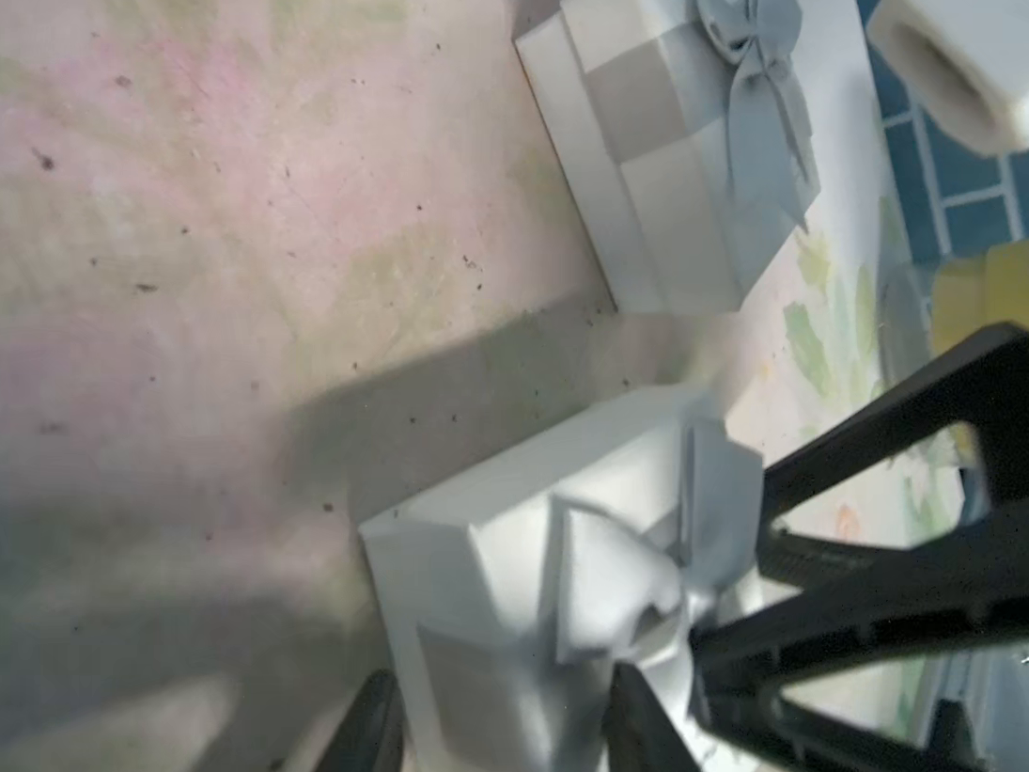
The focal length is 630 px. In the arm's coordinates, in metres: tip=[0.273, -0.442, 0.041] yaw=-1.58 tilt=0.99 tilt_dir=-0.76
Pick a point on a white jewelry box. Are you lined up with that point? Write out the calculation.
White jewelry box: at (478, 651)
Spot straight below the gripper: (502, 676)
Gap right in the image ≈ -0.005 m
Gap up in the image ≈ 0.004 m
Image right, in the arm's axes = (cos(yaw), sin(yaw)) = (cos(-1.58), sin(-1.58)) = (-0.009, -1.000)
Image up, in the arm's axes = (-sin(yaw), cos(yaw)) = (1.000, -0.009)
Move = gap right * image right + gap up * image up = -0.005 * (-0.009, -1.000) + 0.004 * (1.000, -0.009) = (0.004, 0.005) m
Target = tip + move = (0.273, -0.442) + (0.004, 0.005) = (0.277, -0.437) m
Distance to move = sqrt(0.004^2 + 0.005^2) = 0.006 m
Lined up (within 0.02 m)? 0.006 < 0.02, so yes
